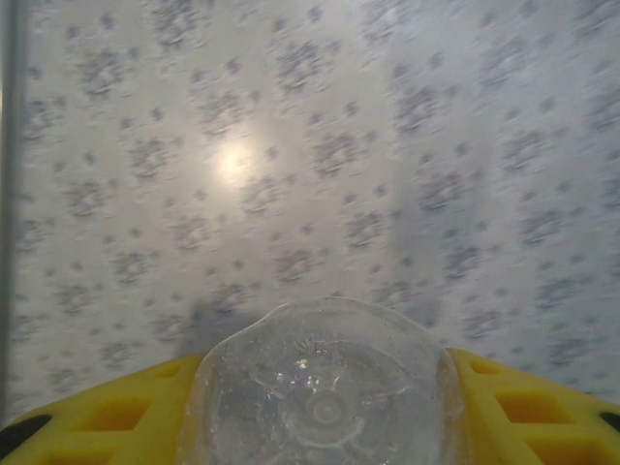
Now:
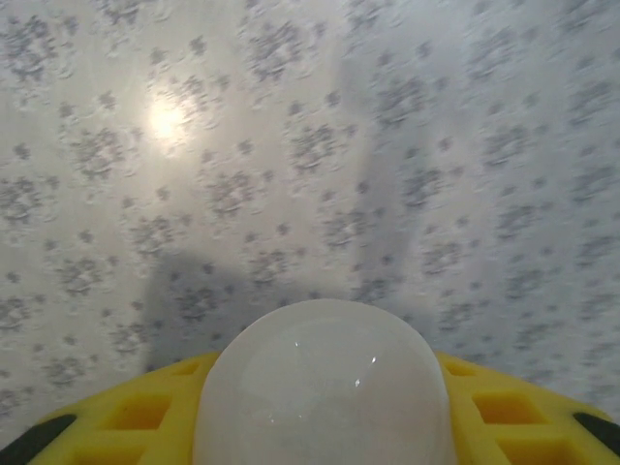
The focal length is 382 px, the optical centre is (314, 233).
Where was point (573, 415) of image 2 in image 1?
on the gripper
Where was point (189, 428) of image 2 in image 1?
on the gripper
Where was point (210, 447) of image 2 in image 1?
on the gripper
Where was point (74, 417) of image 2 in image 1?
on the gripper
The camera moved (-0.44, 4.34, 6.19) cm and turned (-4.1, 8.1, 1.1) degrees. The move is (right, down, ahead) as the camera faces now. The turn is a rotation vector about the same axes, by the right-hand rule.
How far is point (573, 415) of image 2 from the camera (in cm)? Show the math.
Match in image 1: it moves with the camera, so can't triangulate
Estimated depth ~ 6.5 cm
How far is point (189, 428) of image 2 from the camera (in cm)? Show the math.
Match in image 1: it moves with the camera, so can't triangulate
Estimated depth ~ 6.0 cm
